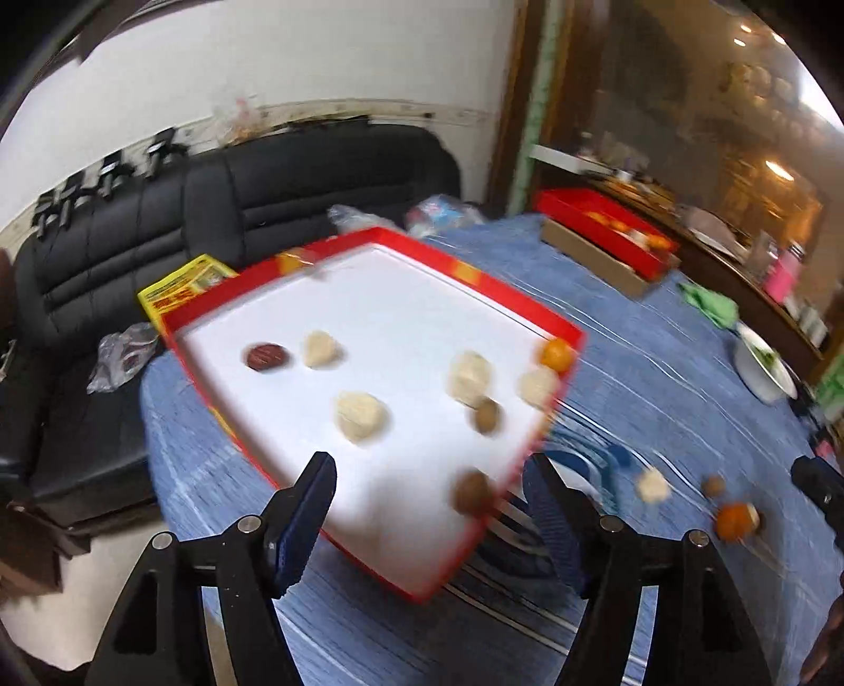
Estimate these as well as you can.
Q1. Which way do you tap the brown round fruit at (268, 355), right or left in this view, to close the gap between it and the brown ball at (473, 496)?
A1. right

Q2. Does dragging the brown round fruit at (268, 355) rightward take it away from the middle of the image?
A2. no

Q3. With one ping from a sonar on the camera, would it pick up the echo off the brown ball before the one off the orange at (558, 355)?
A3. yes

Q4. Moving the orange at (558, 355) and the brown ball only sideways so that one eclipses the other as seen from the camera, which does the eclipsing, the orange at (558, 355) or the brown ball?
A4. the brown ball

